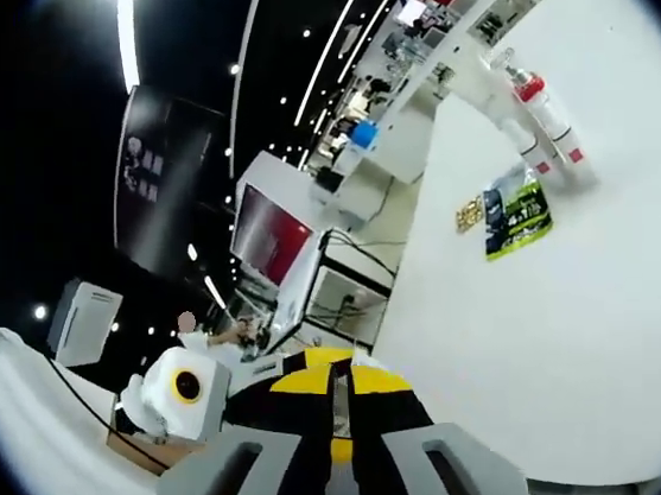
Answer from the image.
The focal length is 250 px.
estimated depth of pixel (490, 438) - 0.15 m
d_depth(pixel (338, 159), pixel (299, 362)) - 3.24 m
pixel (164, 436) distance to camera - 0.11 m
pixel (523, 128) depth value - 0.18 m
